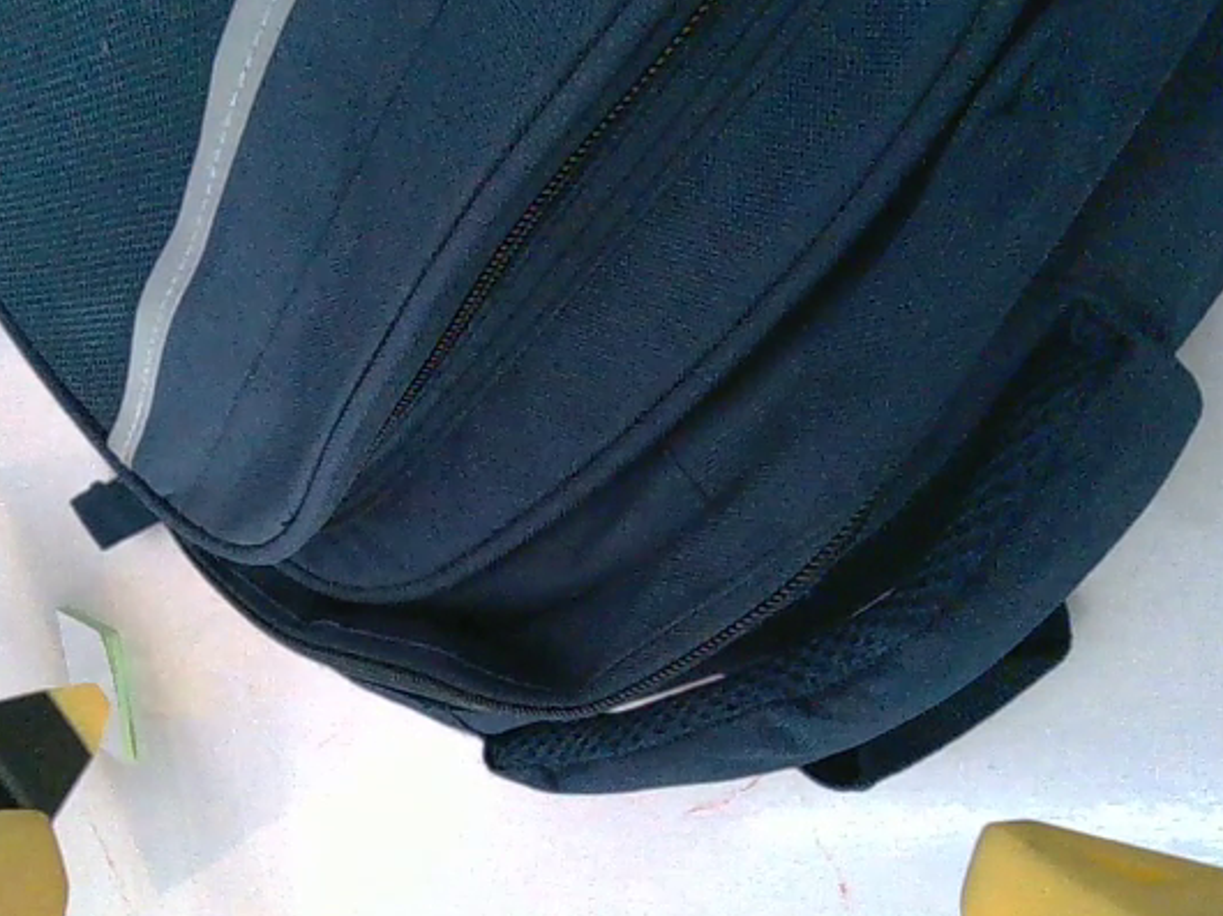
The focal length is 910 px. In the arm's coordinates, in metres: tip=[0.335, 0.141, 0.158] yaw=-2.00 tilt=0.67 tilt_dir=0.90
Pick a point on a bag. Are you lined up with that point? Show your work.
Bag: pixel (661, 374)
Going straight down, the gripper lands at: (821, 600)
Gap right in the picture ≈ -0.026 m
Gap up in the picture ≈ 0.040 m
Picture right, in the arm's axes = (cos(yaw), sin(yaw)) = (cos(-2.00), sin(-2.00)) = (-0.416, -0.909)
Picture up, in the arm's axes = (-sin(yaw), cos(yaw)) = (0.909, -0.416)
Move = gap right × picture right + gap up × picture up = -0.026 × (-0.416, -0.909) + 0.040 × (0.909, -0.416) = (0.047, 0.007) m
New position = tip + move = (0.335, 0.141) + (0.047, 0.007) = (0.382, 0.148) m
Length of the move = √(0.047² + 0.007²) = 0.048 m
Lined up (within 0.02 m)? 0.048 ≥ 0.02, so no
